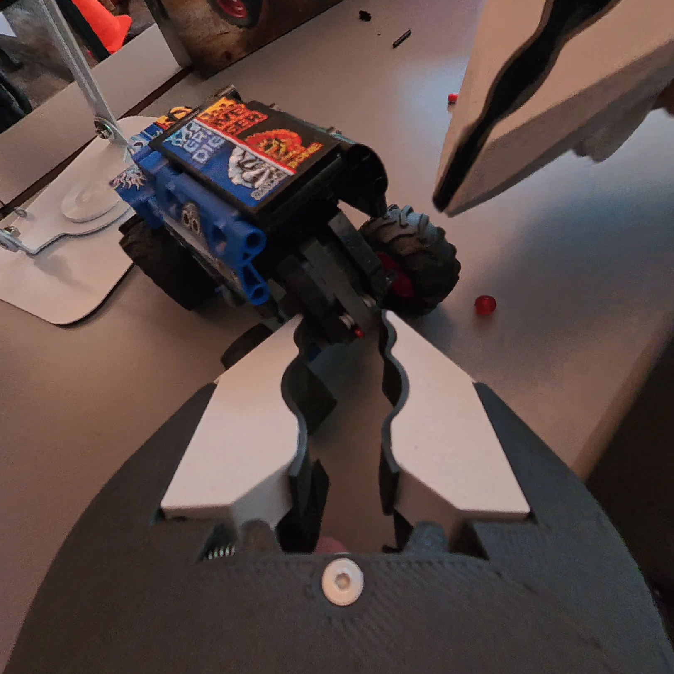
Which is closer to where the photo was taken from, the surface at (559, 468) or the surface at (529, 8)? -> The surface at (559, 468)
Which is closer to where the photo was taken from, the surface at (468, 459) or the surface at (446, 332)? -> The surface at (468, 459)
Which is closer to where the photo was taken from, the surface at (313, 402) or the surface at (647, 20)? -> The surface at (647, 20)
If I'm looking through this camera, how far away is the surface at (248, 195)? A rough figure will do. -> Around 10 centimetres
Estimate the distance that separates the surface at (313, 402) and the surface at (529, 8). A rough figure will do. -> Around 15 centimetres
